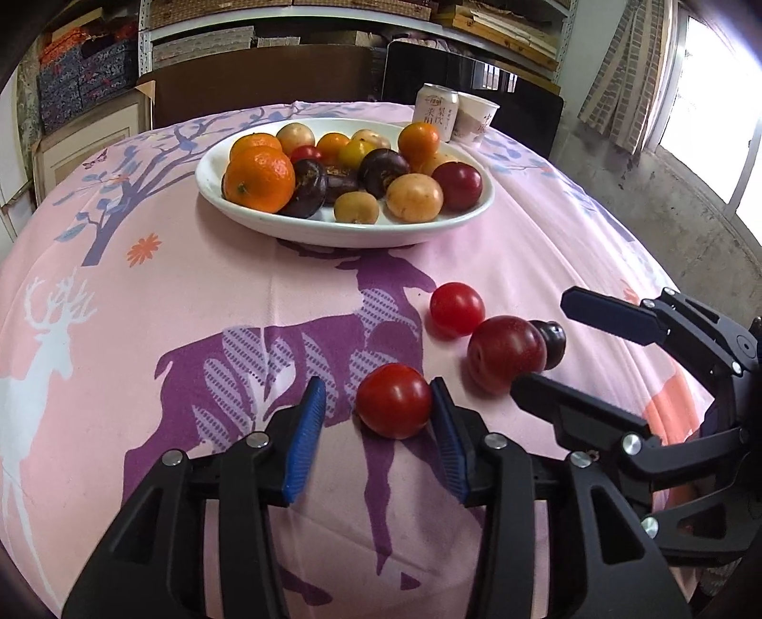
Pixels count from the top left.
The real-world width of the red tomato is close to 3.1 cm.
The distance between the lens and the pink deer-print tablecloth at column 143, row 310 is 13.4 cm.
Straight-line distance, the oval fruit bowl at column 295, row 229 to the red tomato at column 394, row 400: 9.9 cm.
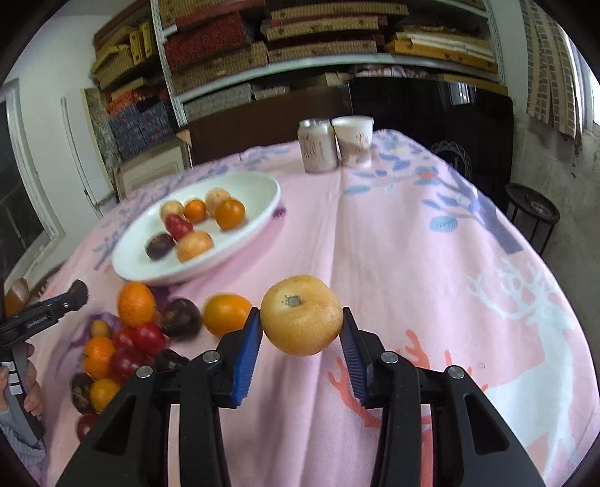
The real-world width of the pale yellow-orange fruit is close to 3.9 cm.
The distance between the lens and the pale yellow-orange fruit is 10.3 cm.
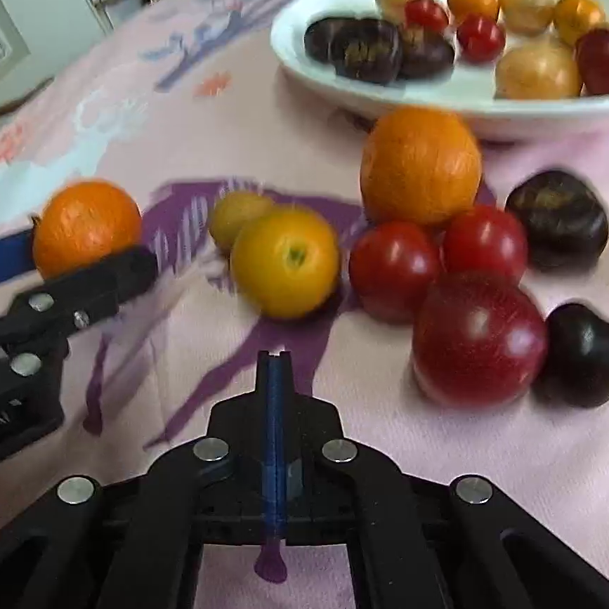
The real-world width of the yellow-orange fruit at column 286, row 261 is close to 3.6 cm.
The distance between the lens and the dark heart-shaped fruit at column 590, row 352 is 9.0 cm.
